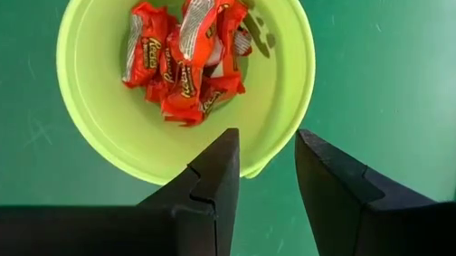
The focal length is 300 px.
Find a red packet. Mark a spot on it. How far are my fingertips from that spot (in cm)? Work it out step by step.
Where the fingertips would meet: pixel (274, 146), depth ≈ 10.9 cm
Red packet: pixel (150, 20), depth ≈ 22.4 cm
Ahead = object depth − fingertip depth = 22.4 − 10.9 = 11.5 cm
Right of the fingertips ≈ -8.3 cm
Down from the fingertips ≈ -7.7 cm
Total distance = √(ahead² + right² + down²) = √(11.5² + (-8.3)² + (-7.7)²) = 16.1 cm
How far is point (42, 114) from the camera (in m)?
0.263
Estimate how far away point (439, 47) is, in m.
0.333
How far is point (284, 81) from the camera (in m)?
0.214
